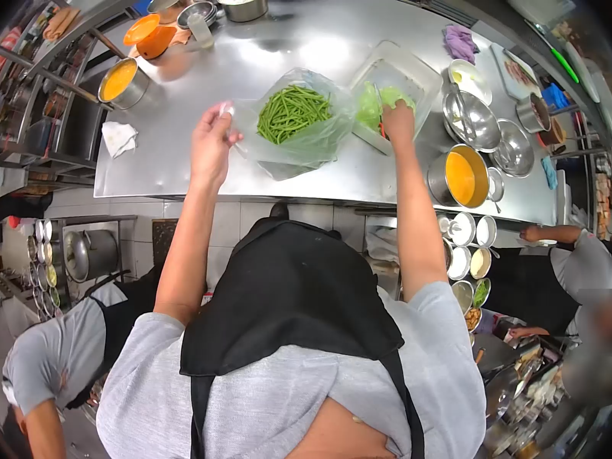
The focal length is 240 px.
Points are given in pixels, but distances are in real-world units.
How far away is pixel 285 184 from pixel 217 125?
0.41 metres

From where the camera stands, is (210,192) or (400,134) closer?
(210,192)

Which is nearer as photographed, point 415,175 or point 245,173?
point 415,175

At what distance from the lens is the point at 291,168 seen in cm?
59.8

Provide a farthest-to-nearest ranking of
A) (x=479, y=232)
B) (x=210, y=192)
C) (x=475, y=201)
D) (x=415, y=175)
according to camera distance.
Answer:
(x=479, y=232), (x=475, y=201), (x=415, y=175), (x=210, y=192)

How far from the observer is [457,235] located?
0.69m

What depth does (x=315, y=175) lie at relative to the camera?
708mm

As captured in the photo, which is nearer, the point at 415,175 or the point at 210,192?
the point at 210,192

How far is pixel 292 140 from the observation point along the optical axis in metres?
0.50

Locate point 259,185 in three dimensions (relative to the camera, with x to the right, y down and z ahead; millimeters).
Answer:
(-148, -140, 732)

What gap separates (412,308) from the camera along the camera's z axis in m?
0.31

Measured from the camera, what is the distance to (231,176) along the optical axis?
676 millimetres

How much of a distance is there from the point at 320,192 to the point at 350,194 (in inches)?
3.68

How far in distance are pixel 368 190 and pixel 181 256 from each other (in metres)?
0.54

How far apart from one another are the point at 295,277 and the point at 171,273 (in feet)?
0.75

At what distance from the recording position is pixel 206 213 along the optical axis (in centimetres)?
35.4

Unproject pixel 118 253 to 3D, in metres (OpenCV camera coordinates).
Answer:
(-1.307, 0.158, 1.259)

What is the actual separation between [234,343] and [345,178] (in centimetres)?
59.3

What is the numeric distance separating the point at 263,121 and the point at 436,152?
0.56m

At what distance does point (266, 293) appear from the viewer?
0.835 ft

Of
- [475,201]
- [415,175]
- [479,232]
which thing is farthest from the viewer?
[479,232]

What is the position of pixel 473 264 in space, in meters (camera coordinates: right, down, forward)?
(0.627, 0.125, 0.711)

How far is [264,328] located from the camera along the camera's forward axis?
0.20 meters
